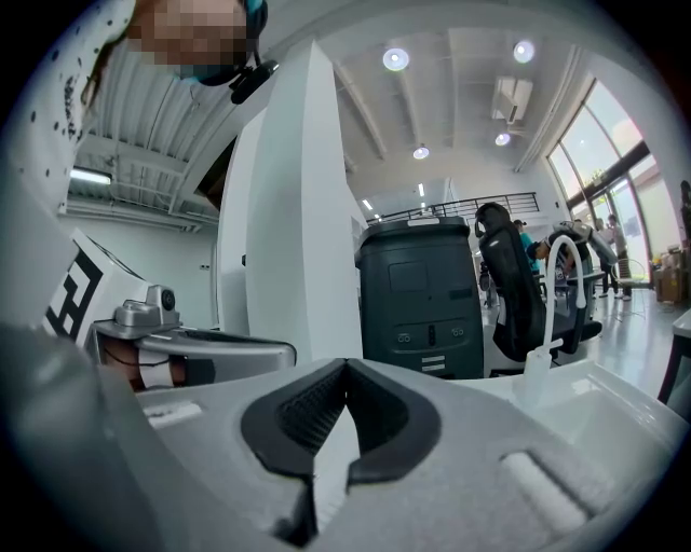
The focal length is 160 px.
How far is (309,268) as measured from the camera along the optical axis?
0.30 metres

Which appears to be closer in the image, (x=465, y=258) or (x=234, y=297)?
(x=465, y=258)

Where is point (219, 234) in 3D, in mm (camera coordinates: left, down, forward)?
(893, -287, 941)

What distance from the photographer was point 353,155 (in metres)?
4.87

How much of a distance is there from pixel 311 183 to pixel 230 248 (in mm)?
957

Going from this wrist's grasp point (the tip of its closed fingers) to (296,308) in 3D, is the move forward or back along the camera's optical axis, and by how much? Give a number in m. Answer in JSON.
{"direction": "forward", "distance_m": 0.191}

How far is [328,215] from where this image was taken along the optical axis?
39.0cm

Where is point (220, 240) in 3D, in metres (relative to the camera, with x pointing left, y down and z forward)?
(0.863, -0.236, 0.925)

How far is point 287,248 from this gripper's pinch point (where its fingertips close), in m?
0.26

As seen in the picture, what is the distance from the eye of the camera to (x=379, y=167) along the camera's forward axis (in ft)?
17.28

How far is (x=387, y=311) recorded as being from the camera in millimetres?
649

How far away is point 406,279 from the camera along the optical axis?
0.64m

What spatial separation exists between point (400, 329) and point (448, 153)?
653.9 cm

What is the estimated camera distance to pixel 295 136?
32.4 centimetres

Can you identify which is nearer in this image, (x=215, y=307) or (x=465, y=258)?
(x=465, y=258)

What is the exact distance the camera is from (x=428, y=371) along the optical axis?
58.6cm

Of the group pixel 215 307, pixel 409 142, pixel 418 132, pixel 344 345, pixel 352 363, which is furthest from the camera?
pixel 409 142

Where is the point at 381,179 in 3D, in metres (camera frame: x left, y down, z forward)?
(-1.182, -3.463, 5.303)

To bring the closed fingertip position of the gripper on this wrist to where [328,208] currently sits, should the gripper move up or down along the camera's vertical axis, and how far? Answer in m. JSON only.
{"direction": "up", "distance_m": 0.222}

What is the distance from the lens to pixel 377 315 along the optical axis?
66.7cm

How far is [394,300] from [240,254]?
41.40 inches

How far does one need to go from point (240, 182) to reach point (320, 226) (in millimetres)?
1204

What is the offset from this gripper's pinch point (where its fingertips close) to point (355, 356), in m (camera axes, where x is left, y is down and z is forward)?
(-0.027, 0.178, 0.333)

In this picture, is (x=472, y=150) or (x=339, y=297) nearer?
(x=339, y=297)

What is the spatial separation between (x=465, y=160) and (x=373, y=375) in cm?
682.1

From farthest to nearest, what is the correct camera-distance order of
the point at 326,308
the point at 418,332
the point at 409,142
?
1. the point at 409,142
2. the point at 418,332
3. the point at 326,308

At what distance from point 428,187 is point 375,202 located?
2.00 meters
